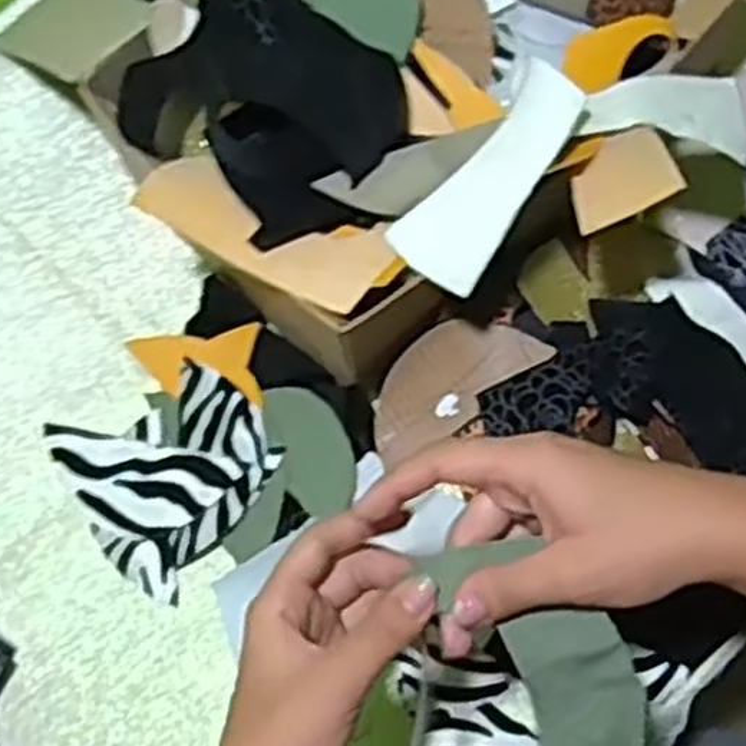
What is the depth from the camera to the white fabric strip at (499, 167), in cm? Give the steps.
Edge pixels: (555, 69), (418, 275)
True size across the line of sight ≈ 11.9 cm
Size in pixels = √((555 − 418)² + (275 − 69)²) = 247 px
Focal length ≈ 1050 px
Depth = focal length × true size / size in pixels = 1050 × 11.9 / 247 = 50.6 cm
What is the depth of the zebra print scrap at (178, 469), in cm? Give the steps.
Edge pixels: (63, 424), (162, 605)
True size across the line of sight ≈ 11.4 cm
Size in pixels = √((162 − 63)² + (605 − 424)²) = 206 px
Depth = focal length × true size / size in pixels = 1050 × 11.4 / 206 = 58.1 cm
